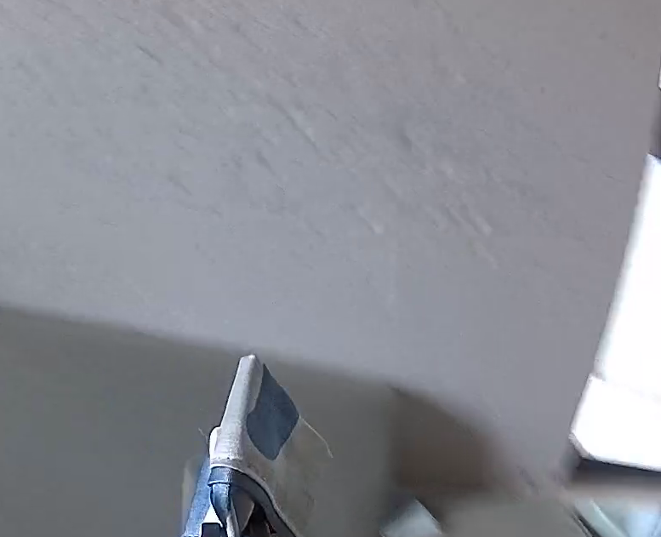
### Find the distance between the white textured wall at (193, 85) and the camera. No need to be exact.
The range from the camera to the white textured wall at (193, 85) is 0.78 m.

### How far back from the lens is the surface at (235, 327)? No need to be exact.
The distance from the camera to the surface at (235, 327) comes out to 0.83 m.

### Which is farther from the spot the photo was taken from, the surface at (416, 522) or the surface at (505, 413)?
Of the surface at (416, 522) and the surface at (505, 413), the camera is farther from the surface at (505, 413).

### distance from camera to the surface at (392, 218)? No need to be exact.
From the viewpoint of this photo, the surface at (392, 218) is 0.85 m away.

